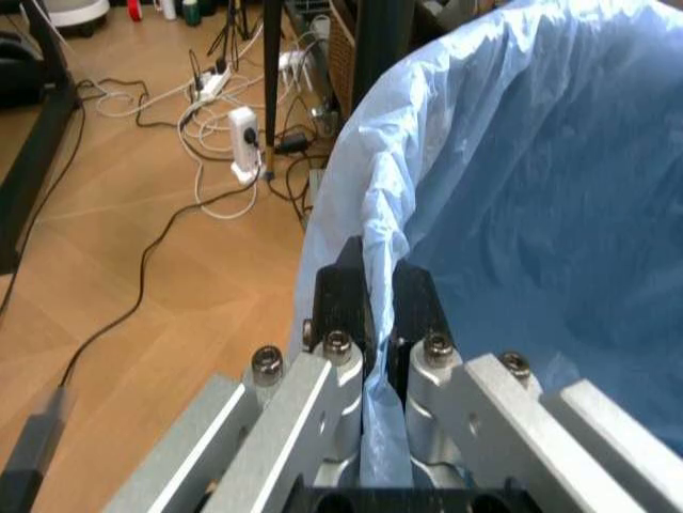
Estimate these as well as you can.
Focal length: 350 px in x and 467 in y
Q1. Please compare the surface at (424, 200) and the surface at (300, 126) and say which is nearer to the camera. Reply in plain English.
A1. It's the surface at (424, 200).

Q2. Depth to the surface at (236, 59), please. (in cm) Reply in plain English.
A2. Depth: 164.7 centimeters.

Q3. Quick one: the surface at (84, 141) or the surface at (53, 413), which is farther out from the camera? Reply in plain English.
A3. The surface at (84, 141), I'd say.

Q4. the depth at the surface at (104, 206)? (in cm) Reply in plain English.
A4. Close to 101.8 centimeters.

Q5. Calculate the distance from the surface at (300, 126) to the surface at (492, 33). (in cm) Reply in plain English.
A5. Roughly 122.4 centimeters in a straight line.

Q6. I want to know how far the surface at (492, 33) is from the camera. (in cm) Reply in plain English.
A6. The surface at (492, 33) sits about 12.7 centimeters away.

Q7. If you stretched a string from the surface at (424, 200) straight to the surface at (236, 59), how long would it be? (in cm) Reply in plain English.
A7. Around 172.0 centimeters.

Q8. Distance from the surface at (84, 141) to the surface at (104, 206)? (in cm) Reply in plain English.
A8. I get 34.7 centimeters.

